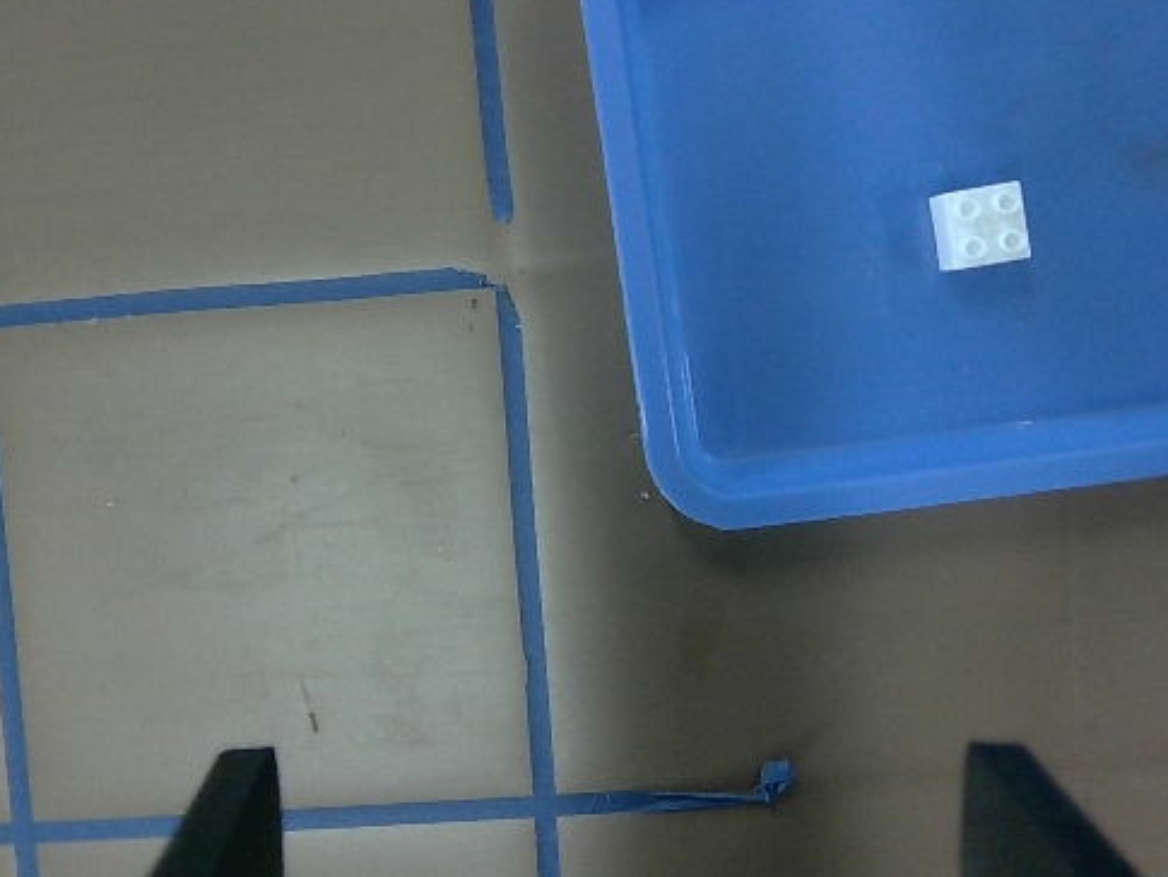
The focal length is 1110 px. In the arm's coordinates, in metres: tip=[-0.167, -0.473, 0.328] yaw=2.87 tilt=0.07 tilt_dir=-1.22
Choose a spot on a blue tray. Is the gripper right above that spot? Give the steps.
Blue tray: pixel (836, 39)
Where the gripper would land: (600, 448)
Error right in the image ≈ 0.101 m
Error up in the image ≈ 0.177 m
Image right, in the arm's axes = (cos(yaw), sin(yaw)) = (cos(2.87), sin(2.87)) = (-0.963, 0.268)
Image up, in the arm's axes = (-sin(yaw), cos(yaw)) = (-0.268, -0.963)
Move = error right × image right + error up × image up = 0.101 × (-0.963, 0.268) + 0.177 × (-0.268, -0.963) = (-0.145, -0.143) m
Target = tip + move = (-0.167, -0.473) + (-0.145, -0.143) = (-0.312, -0.616) m
Distance to move = √((-0.145)² + (-0.143)²) = 0.204 m
Lined up (within 0.02 m)? 0.204 ≥ 0.02, so no
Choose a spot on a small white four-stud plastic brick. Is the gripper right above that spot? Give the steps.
Small white four-stud plastic brick: pixel (981, 220)
Where the gripper would land: (600, 448)
Error right in the image ≈ 0.158 m
Error up in the image ≈ 0.098 m
Image right, in the arm's axes = (cos(yaw), sin(yaw)) = (cos(2.87), sin(2.87)) = (-0.963, 0.268)
Image up, in the arm's axes = (-sin(yaw), cos(yaw)) = (-0.268, -0.963)
Move = error right × image right + error up × image up = 0.158 × (-0.963, 0.268) + 0.098 × (-0.268, -0.963) = (-0.178, -0.052) m
Target = tip + move = (-0.167, -0.473) + (-0.178, -0.052) = (-0.345, -0.525) m
Distance to move = √((-0.178)² + (-0.052)²) = 0.185 m
Lined up (within 0.02 m)? 0.185 ≥ 0.02, so no
